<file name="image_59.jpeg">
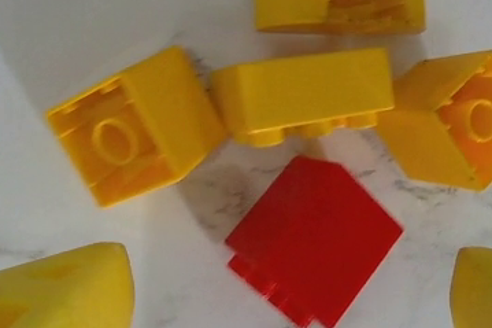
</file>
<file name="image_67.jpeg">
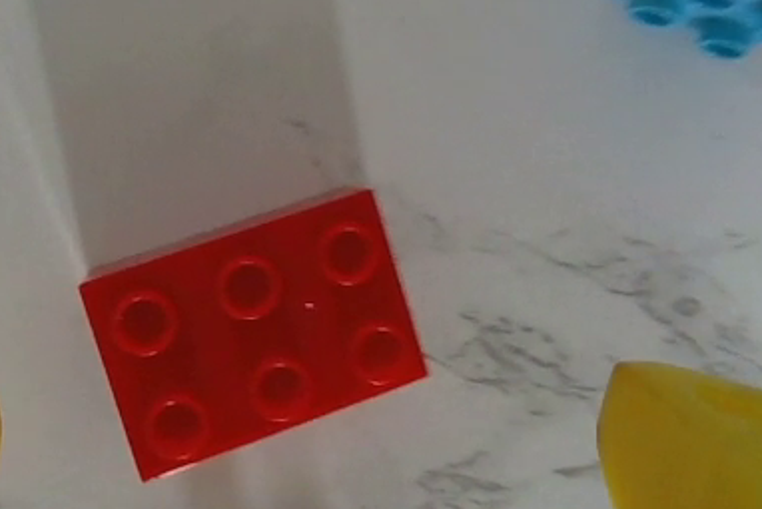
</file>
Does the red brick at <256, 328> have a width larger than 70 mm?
no
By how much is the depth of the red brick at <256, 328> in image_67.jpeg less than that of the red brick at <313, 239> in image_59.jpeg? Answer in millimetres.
34 mm
